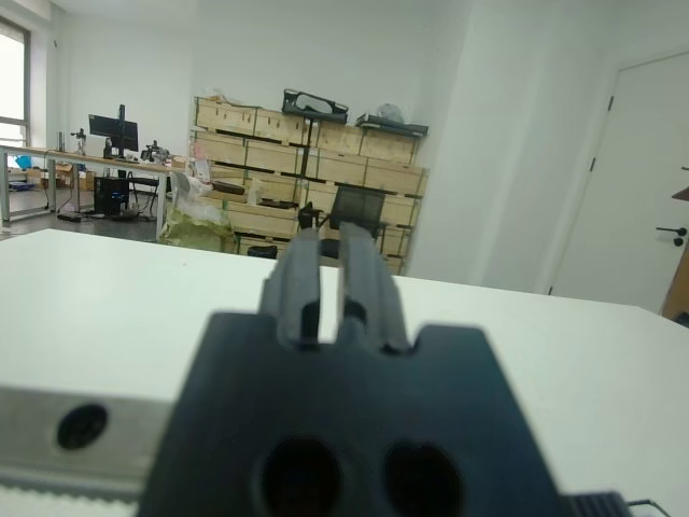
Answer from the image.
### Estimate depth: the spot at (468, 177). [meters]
2.46

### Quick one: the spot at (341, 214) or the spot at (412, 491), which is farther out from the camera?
spot at (341, 214)

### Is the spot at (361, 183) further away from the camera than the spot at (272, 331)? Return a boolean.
True

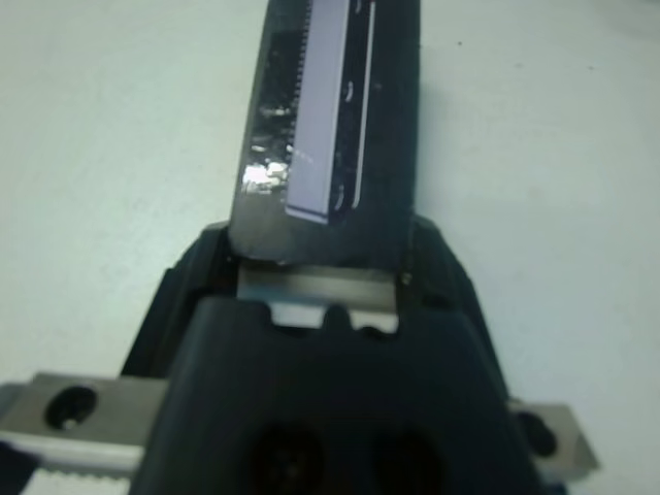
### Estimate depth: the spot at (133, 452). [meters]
0.04

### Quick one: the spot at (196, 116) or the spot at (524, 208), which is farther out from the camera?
spot at (196, 116)

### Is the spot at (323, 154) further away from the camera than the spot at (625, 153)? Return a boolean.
False

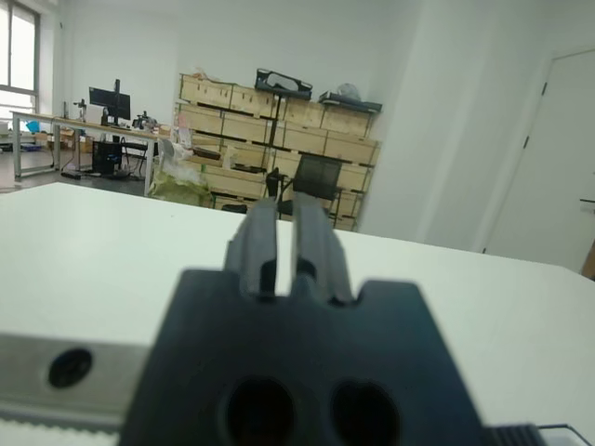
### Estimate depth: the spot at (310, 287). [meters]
0.07

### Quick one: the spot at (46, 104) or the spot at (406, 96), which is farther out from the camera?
spot at (46, 104)

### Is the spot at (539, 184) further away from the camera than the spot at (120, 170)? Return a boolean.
False

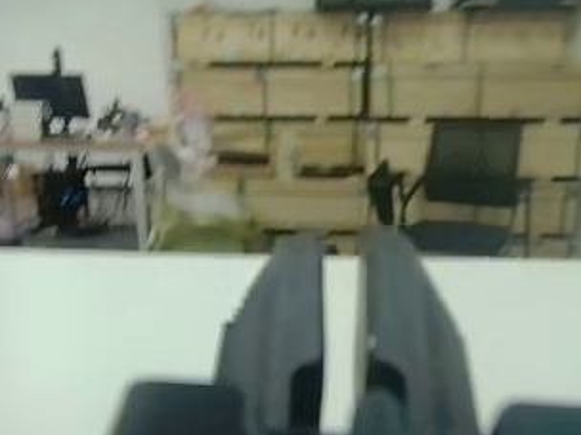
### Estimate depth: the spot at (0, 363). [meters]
0.40

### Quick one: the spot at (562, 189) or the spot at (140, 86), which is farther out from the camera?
spot at (140, 86)

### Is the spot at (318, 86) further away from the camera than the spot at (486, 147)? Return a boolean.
True

